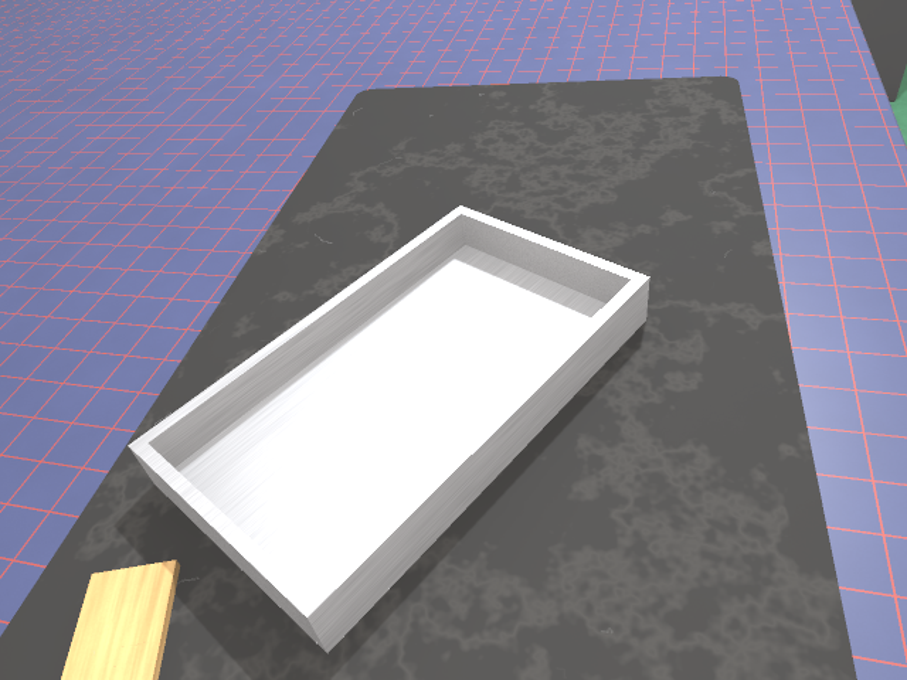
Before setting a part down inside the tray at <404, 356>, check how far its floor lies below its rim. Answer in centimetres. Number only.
2.1

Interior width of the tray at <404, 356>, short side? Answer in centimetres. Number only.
10.5

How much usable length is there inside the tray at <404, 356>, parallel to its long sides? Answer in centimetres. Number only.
19.5

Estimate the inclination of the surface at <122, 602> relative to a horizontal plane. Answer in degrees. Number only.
0

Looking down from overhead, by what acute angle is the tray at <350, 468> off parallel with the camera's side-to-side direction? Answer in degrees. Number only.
48

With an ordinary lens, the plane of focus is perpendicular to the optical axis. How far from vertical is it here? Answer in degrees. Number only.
42

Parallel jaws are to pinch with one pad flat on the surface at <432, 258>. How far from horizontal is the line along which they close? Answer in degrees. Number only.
1

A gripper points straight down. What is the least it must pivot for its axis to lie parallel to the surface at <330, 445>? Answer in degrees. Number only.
90

